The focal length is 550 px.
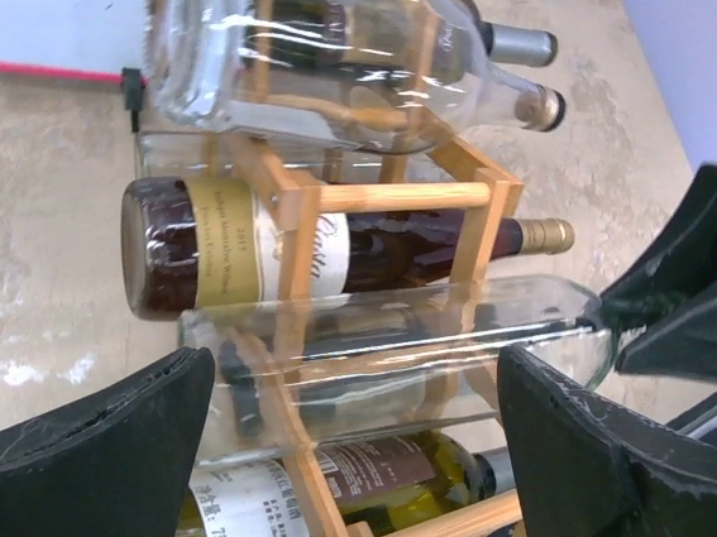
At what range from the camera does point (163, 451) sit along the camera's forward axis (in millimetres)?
115

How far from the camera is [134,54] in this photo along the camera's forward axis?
1.357ft

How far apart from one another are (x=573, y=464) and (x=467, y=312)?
17.4 cm

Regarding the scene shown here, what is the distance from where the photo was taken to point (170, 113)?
0.750 feet

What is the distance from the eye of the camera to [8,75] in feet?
1.371

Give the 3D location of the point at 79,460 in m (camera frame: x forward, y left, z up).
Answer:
(0.084, 0.042, -0.029)

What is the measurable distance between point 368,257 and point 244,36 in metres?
0.138

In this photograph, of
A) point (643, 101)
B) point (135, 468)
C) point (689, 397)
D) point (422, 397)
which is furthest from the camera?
point (643, 101)

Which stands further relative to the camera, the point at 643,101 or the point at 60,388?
the point at 643,101

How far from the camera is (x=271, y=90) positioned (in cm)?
22.1

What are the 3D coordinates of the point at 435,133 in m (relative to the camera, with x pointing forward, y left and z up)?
(0.284, -0.041, 0.071)

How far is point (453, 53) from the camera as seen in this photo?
0.872 ft

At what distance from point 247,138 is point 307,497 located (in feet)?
0.547

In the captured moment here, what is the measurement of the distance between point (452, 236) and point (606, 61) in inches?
20.73

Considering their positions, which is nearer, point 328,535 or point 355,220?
point 328,535

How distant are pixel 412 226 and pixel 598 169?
1.406 ft

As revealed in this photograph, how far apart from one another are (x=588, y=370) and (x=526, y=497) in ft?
0.592

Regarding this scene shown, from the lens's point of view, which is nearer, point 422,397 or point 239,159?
point 422,397

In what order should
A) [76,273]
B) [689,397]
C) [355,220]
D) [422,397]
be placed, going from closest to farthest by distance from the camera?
[422,397], [355,220], [76,273], [689,397]

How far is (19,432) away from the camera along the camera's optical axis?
88mm

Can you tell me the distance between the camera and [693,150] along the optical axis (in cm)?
76.6

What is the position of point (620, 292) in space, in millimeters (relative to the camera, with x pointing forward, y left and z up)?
(288, -142, -13)

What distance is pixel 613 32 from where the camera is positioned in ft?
2.424
